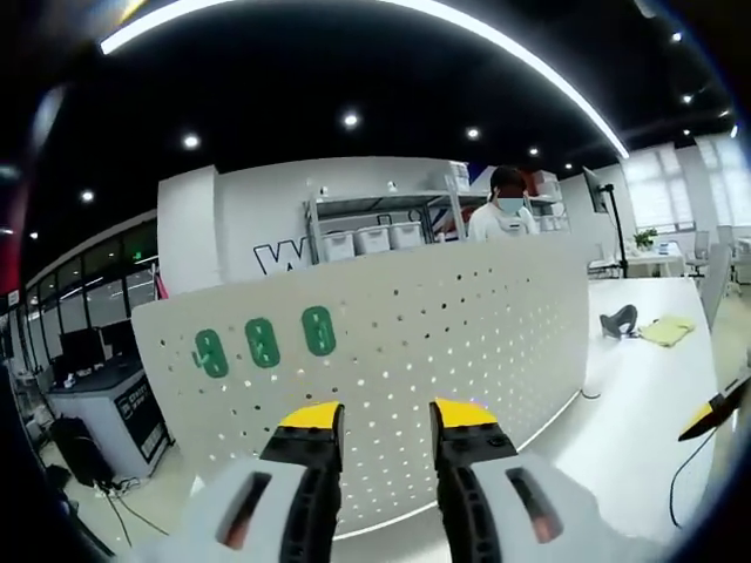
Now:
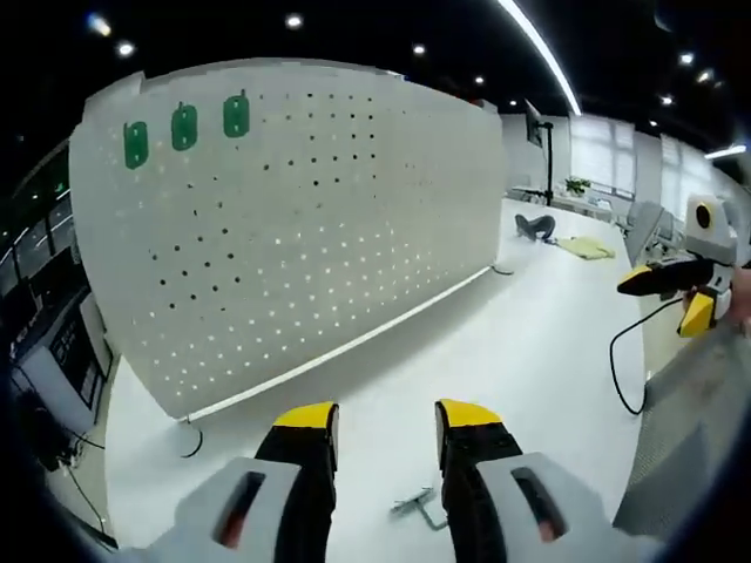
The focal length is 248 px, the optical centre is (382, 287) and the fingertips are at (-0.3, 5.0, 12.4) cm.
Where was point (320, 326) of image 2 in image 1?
[410, 472]
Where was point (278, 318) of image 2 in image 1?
[365, 466]
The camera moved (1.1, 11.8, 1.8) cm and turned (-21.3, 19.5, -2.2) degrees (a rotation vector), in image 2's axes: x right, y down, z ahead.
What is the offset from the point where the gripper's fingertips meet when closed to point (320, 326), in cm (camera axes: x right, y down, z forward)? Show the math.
Same point in image 1: (410, 472)
Lens distortion: too large to triangulate
Estimated depth: about 30.9 cm
Right of the camera: about -7.9 cm
Down from the camera: about 5.0 cm
Offset = (right, down, depth) - fingertips = (-7.9, 5.0, 30.9) - (-0.3, 5.0, 12.4) = (-7.6, 0.0, 18.5) cm
Between the fingers? no
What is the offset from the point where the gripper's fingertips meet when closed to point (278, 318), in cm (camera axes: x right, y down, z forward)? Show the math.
Same point in image 1: (365, 466)
Lens distortion: too large to triangulate
Estimated depth: about 26.6 cm
Right of the camera: about -11.9 cm
Down from the camera: about 3.6 cm
Offset = (right, down, depth) - fingertips = (-11.9, 3.6, 26.6) - (-0.3, 5.0, 12.4) = (-11.6, -1.4, 14.2) cm
Between the fingers? no
